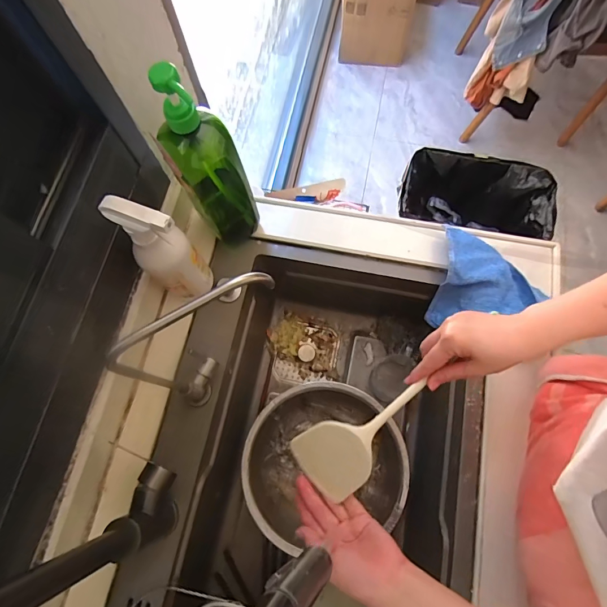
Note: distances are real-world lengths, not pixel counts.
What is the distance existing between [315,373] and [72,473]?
43.9 cm

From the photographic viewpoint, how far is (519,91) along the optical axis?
1227 millimetres

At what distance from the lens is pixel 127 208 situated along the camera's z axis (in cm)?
39.0

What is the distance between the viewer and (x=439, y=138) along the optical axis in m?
1.581

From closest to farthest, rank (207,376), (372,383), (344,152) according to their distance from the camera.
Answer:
(207,376), (372,383), (344,152)

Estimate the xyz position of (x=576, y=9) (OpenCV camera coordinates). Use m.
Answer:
(0.743, -0.799, 1.023)

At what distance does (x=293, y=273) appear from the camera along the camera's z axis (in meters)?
0.665

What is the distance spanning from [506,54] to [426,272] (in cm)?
99.0

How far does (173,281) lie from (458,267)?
15.93 inches

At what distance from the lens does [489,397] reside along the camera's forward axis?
1.887 ft

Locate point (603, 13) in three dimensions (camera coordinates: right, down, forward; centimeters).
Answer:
(77.4, -74.8, 97.1)

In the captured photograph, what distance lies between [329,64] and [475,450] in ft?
6.163

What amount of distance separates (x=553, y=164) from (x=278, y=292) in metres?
1.391

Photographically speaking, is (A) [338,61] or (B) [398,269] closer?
(B) [398,269]

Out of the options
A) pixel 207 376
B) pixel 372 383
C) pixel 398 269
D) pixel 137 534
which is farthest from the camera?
pixel 372 383

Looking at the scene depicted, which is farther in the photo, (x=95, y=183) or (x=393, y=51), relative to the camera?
(x=393, y=51)

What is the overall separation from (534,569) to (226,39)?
2317mm

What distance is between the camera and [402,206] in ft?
2.399

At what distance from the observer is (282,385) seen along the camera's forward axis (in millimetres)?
761

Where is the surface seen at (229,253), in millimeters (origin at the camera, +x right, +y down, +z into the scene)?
(-124, -84, 630)

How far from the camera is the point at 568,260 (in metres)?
1.418

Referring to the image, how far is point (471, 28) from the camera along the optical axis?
5.688 ft

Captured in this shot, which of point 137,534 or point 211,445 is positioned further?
point 211,445
